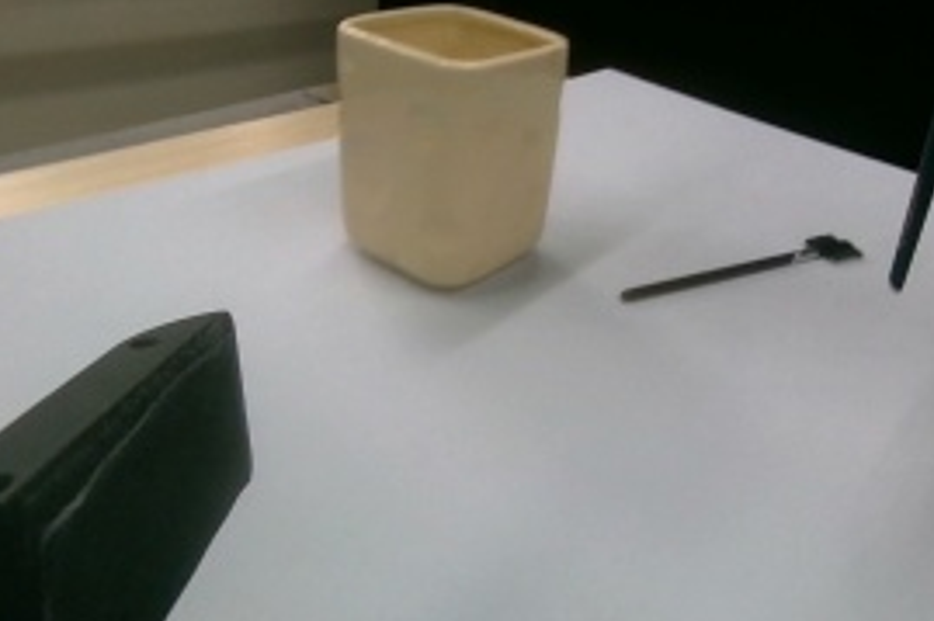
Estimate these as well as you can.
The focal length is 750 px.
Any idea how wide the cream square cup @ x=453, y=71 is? 9.6 centimetres.
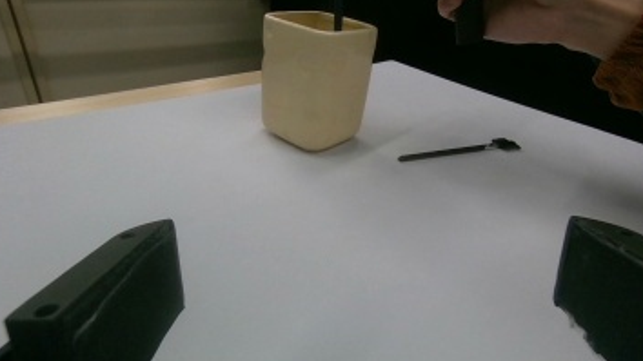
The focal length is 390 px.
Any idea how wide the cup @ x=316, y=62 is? 9.7 centimetres.
